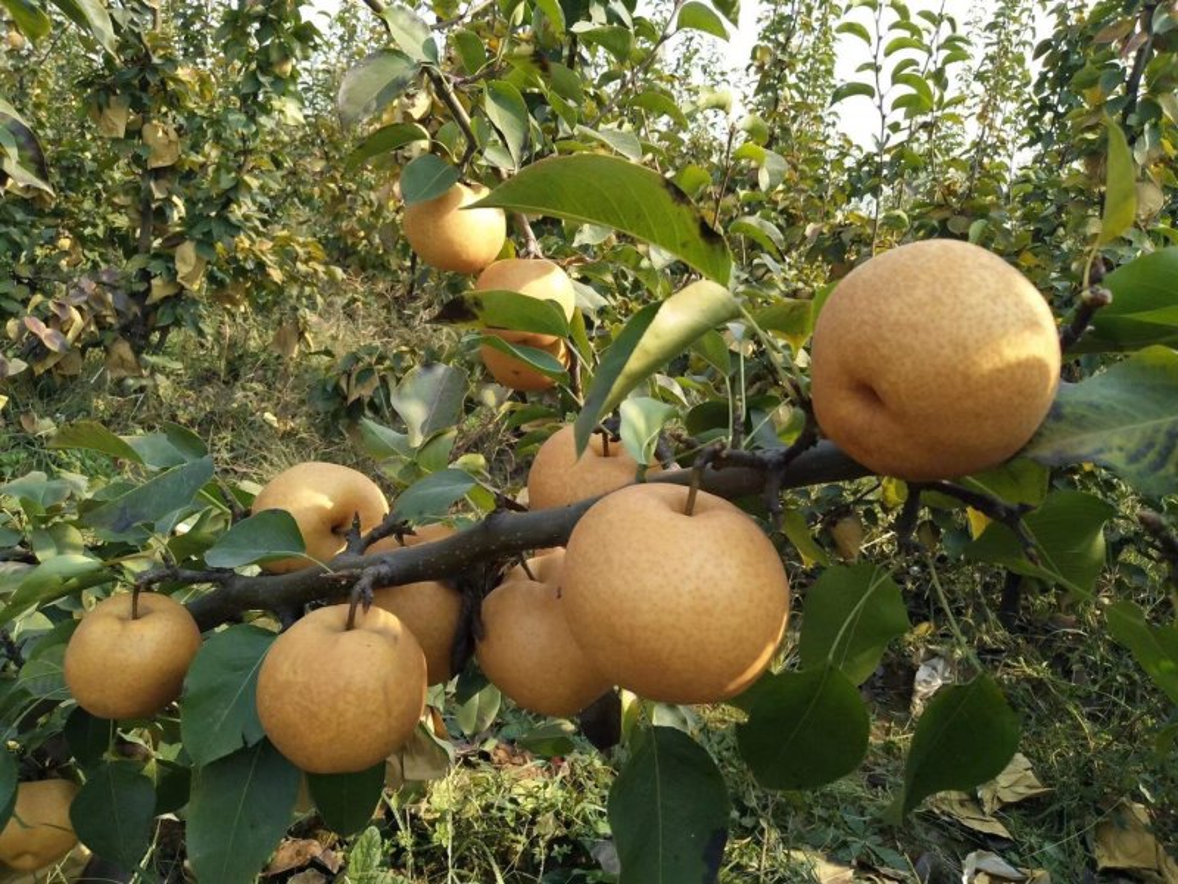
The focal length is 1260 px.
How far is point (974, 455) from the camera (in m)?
0.439
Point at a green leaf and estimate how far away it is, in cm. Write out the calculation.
Pixel: (617, 204)
Edge pixels: (520, 171), (726, 248)
Span in the image = √((726 − 520)² + (248 − 171)²) = 220 px
Actual span ≈ 8.2 cm
Distance from the camera = focal length × actual span / span in the image = 1260 × 8.2 / 220 = 47.0 cm
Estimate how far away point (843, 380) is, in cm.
45.1
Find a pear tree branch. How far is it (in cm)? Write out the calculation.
Pixel: (463, 542)
Edge pixels: (145, 584), (851, 460)
Span in the image = √((851 − 145)² + (584 − 460)²) = 717 px
Actual span ≈ 34.0 cm
Distance from the camera = focal length × actual span / span in the image = 1260 × 34.0 / 717 = 59.7 cm
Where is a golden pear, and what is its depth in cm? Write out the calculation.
Pixel: (932, 361)
Edge pixels: (815, 402), (1053, 320)
Span in the image = √((1053 − 815)² + (402 − 320)²) = 252 px
Actual span ≈ 8.7 cm
Distance from the camera = focal length × actual span / span in the image = 1260 × 8.7 / 252 = 43.5 cm
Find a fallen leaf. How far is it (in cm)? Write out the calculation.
Pixel: (968, 814)
Edge pixels: (934, 796), (1013, 839)
Span in the image = √((1013 − 934)² + (839 − 796)²) = 90 px
Actual span ≈ 9.6 cm
Distance from the camera = focal length × actual span / span in the image = 1260 × 9.6 / 90 = 134.4 cm
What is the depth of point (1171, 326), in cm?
46.0
